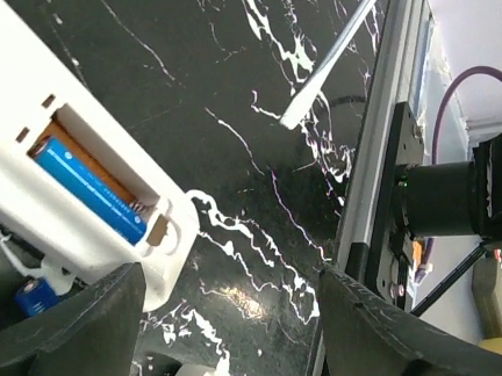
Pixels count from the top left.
Which side edge of the image, right or left, would the blue battery @ (87, 185) reach first if pushed sideways along the shortest route out? Return JSON. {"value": "left"}
Would the test x < width / 2 evaluate to true for the white remote control @ (1, 144)? Return JSON. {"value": "yes"}
Which piece, right or left, would the white remote control @ (1, 144) land in if the picture were sliced top to bottom at a point between the white remote control @ (1, 144) and the blue battery @ (87, 185)? Return JSON. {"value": "left"}
